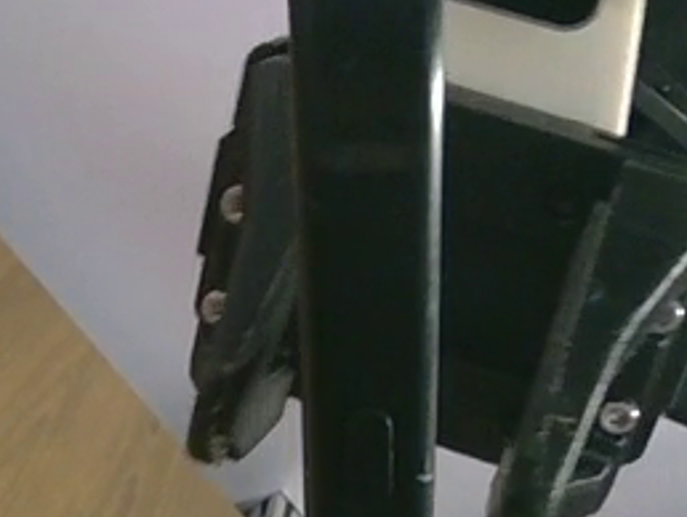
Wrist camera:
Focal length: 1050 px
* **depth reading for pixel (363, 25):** 61 millimetres
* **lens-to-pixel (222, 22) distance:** 716 millimetres
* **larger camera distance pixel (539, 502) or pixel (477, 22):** pixel (477, 22)
